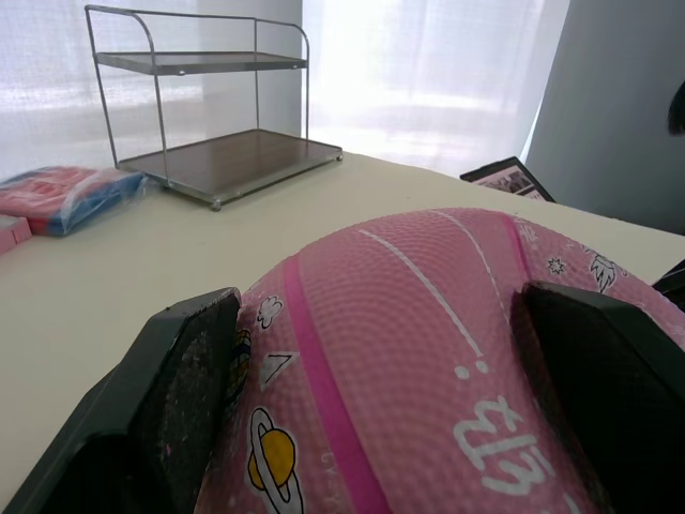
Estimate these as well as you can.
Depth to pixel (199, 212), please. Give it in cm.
approx. 51.2 cm

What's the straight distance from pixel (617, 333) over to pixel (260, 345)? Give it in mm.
approx. 67 mm

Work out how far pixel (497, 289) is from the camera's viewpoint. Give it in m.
approx. 0.098 m

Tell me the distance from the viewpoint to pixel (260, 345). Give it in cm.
approx. 9.0 cm

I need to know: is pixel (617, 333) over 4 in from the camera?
nope

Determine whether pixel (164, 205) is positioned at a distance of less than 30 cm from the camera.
nope

